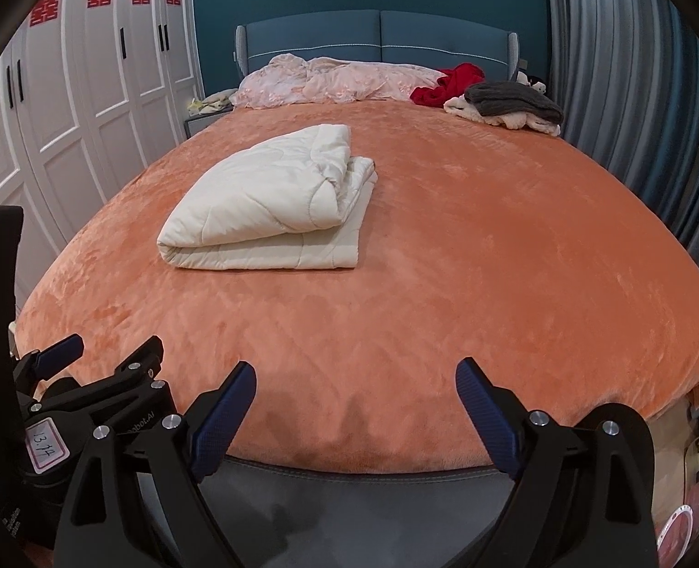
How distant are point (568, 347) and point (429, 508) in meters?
0.22

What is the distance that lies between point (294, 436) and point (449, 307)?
0.20m

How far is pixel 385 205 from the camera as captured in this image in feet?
1.43

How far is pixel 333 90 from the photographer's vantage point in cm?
120.1

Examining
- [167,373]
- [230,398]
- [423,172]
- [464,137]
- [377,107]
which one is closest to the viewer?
[230,398]

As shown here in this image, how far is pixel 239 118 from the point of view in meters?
1.10

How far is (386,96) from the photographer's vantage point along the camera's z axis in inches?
47.54

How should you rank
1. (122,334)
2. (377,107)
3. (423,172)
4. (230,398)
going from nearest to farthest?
(230,398) → (122,334) → (423,172) → (377,107)

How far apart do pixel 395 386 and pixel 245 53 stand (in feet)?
7.09

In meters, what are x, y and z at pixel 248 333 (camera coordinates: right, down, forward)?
(-0.101, 0.050, 0.269)

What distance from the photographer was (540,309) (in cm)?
27.2

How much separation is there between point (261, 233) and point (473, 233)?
287 mm

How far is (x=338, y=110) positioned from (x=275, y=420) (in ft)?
3.92

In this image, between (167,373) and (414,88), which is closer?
(167,373)

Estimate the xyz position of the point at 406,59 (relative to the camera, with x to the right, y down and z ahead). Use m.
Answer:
(0.361, -1.450, 1.372)

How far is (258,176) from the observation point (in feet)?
0.98

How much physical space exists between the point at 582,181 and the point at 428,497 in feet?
2.86

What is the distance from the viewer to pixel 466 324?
0.878 feet

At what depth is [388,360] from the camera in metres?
0.25

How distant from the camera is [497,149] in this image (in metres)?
0.69

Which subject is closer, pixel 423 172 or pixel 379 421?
pixel 379 421

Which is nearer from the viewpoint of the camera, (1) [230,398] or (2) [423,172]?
(1) [230,398]

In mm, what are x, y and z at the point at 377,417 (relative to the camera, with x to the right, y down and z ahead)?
(23, 109, 212)
